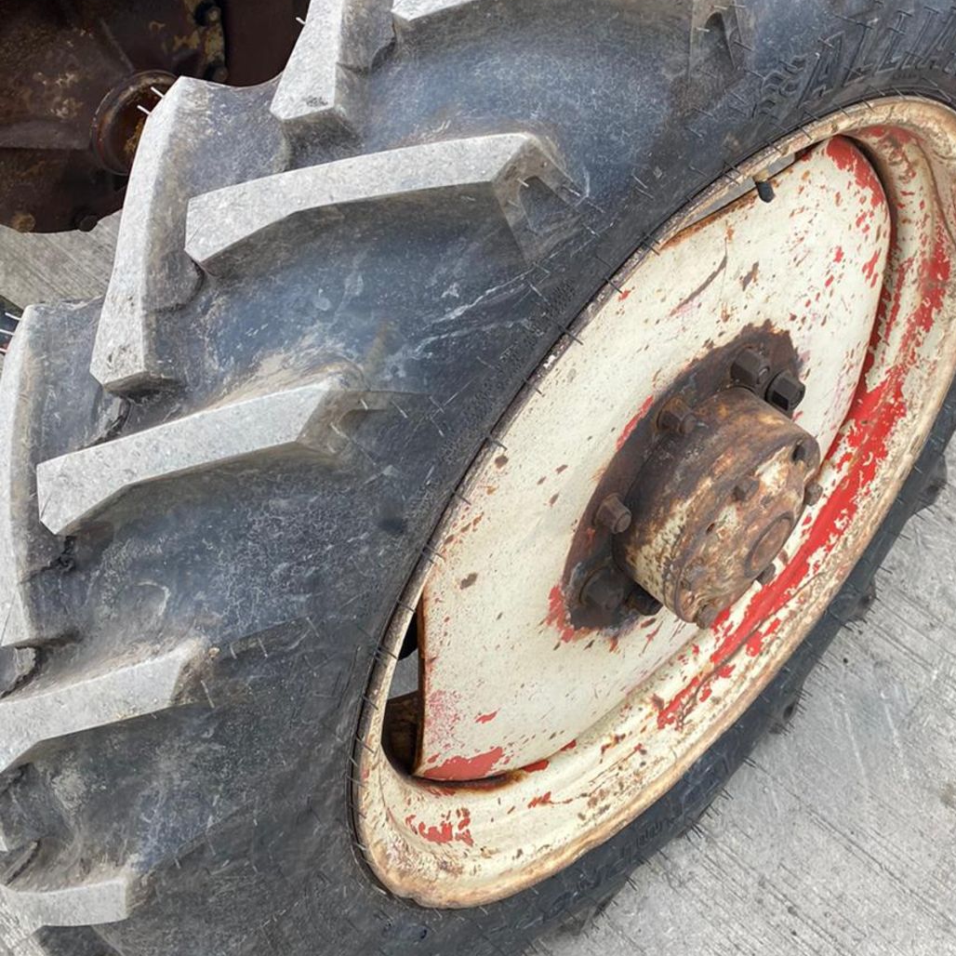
far object the wheel rim located at (675,499) vs pixel (585,231) ... the wheel rim located at (675,499)
pixel (153,385) range from camera ... 3.9 ft
pixel (176,789) compared to pixel (930,660), nearer ... pixel (176,789)
distance from the wheel rim located at (675,499) to pixel (585,231) ... 1.0 ft
true distance pixel (930,660) to pixel (176,789) ... 2.6 ft
